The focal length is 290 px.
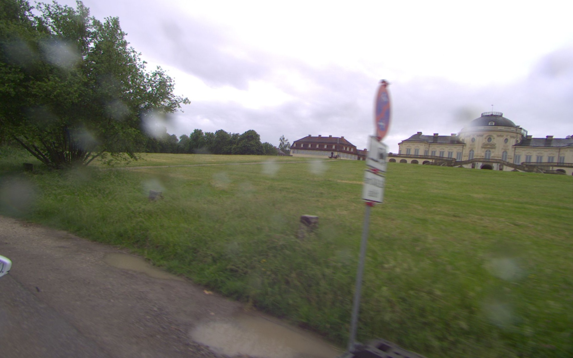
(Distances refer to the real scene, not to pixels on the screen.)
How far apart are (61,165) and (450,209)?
15855 millimetres

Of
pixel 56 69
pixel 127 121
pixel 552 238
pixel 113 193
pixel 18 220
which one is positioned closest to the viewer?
pixel 552 238

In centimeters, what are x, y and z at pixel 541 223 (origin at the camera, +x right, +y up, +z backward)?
(700, -98, -814)

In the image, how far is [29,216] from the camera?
25.4 feet

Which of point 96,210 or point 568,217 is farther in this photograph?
point 568,217

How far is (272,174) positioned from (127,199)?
1180 cm

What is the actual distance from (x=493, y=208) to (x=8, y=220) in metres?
14.1

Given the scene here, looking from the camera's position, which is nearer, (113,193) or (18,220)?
(18,220)

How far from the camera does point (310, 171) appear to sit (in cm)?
2295

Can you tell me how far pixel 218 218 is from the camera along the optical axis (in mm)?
5983

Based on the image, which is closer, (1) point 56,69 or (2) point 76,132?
(1) point 56,69

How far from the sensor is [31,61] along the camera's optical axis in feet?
31.8

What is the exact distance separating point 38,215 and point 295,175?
13440 millimetres

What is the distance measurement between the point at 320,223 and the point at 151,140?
12.9m

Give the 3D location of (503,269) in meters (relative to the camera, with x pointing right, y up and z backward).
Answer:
(3.06, -1.13, -4.19)

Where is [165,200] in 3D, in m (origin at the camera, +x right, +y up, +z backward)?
(-2.83, -0.31, -6.81)

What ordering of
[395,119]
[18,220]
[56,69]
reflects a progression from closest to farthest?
[395,119], [18,220], [56,69]

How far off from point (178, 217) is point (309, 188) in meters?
6.78

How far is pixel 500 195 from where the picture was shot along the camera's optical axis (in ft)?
45.3

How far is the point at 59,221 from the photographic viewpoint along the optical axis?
746 cm

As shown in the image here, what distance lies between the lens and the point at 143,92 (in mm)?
12683

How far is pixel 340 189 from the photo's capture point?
1284 cm

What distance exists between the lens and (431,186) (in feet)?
55.4
